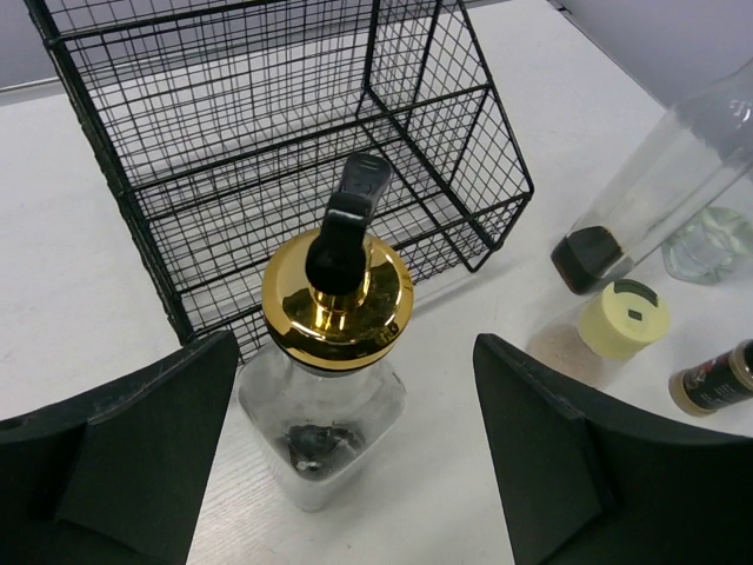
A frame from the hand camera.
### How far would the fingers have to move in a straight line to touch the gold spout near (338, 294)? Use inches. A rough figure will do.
approx 3 in

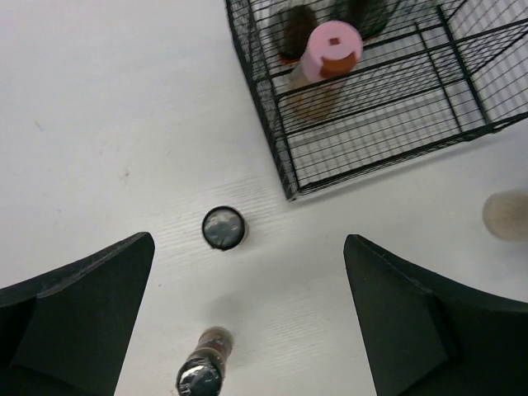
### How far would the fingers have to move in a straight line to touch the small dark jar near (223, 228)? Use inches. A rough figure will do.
approx 6 in

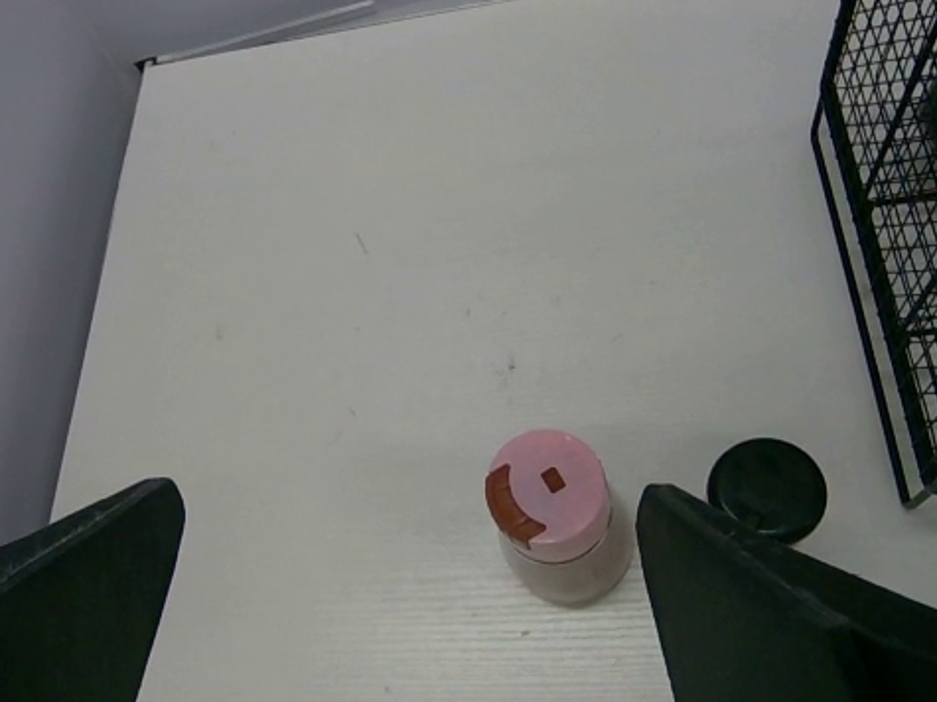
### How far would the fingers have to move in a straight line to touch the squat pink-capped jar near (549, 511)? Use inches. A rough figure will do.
approx 6 in

